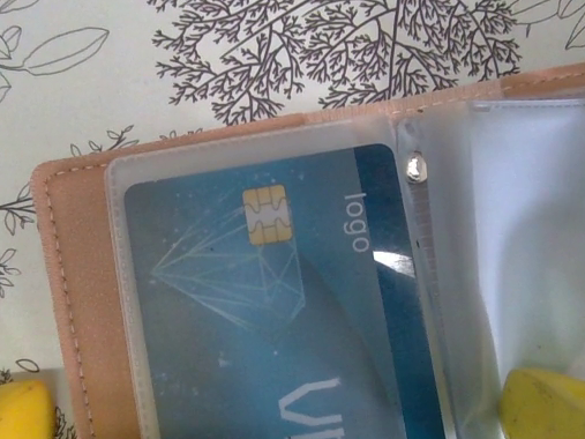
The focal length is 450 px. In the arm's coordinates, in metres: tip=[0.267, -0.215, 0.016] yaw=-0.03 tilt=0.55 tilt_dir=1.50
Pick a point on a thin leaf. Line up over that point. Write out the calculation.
Thin leaf: pixel (64, 51)
Spot straight below the gripper: (275, 398)
Offset right in the picture ≈ -0.047 m
Offset up in the picture ≈ 0.077 m
Picture right, in the arm's axes = (cos(yaw), sin(yaw)) = (cos(-0.03), sin(-0.03)) = (1.000, -0.030)
Picture up, in the arm's axes = (-sin(yaw), cos(yaw)) = (0.030, 1.000)
Move = offset right × picture right + offset up × picture up = -0.047 × (1.000, -0.030) + 0.077 × (0.030, 1.000) = (-0.045, 0.078) m
New position = tip + move = (0.267, -0.215) + (-0.045, 0.078) = (0.222, -0.137) m
Distance to move = √((-0.045)² + 0.078²) = 0.090 m
Already lined up (within 0.02 m)? 0.090 ≥ 0.02, so no
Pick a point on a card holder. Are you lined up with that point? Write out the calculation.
Card holder: pixel (72, 190)
Spot straight below the gripper: (275, 398)
Offset right in the picture ≈ -0.043 m
Offset up in the picture ≈ 0.045 m
Picture right, in the arm's axes = (cos(yaw), sin(yaw)) = (cos(-0.03), sin(-0.03)) = (1.000, -0.030)
Picture up, in the arm's axes = (-sin(yaw), cos(yaw)) = (0.030, 1.000)
Move = offset right × picture right + offset up × picture up = -0.043 × (1.000, -0.030) + 0.045 × (0.030, 1.000) = (-0.042, 0.046) m
New position = tip + move = (0.267, -0.215) + (-0.042, 0.046) = (0.225, -0.169) m
Distance to move = √((-0.042)² + 0.046²) = 0.062 m
Lined up (within 0.02 m)? 0.062 ≥ 0.02, so no
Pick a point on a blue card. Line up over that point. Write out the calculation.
Blue card: pixel (294, 392)
Spot straight below the gripper: (275, 398)
Offset right in the picture ≈ 0.003 m
Offset up in the picture ≈ 0.003 m
Picture right, in the arm's axes = (cos(yaw), sin(yaw)) = (cos(-0.03), sin(-0.03)) = (1.000, -0.030)
Picture up, in the arm's axes = (-sin(yaw), cos(yaw)) = (0.030, 1.000)
Move = offset right × picture right + offset up × picture up = 0.003 × (1.000, -0.030) + 0.003 × (0.030, 1.000) = (0.003, 0.003) m
New position = tip + move = (0.267, -0.215) + (0.003, 0.003) = (0.270, -0.212) m
Distance to move = √(0.003² + 0.003²) = 0.004 m
Already lined up (within 0.02 m)? 0.004 < 0.02, so yes
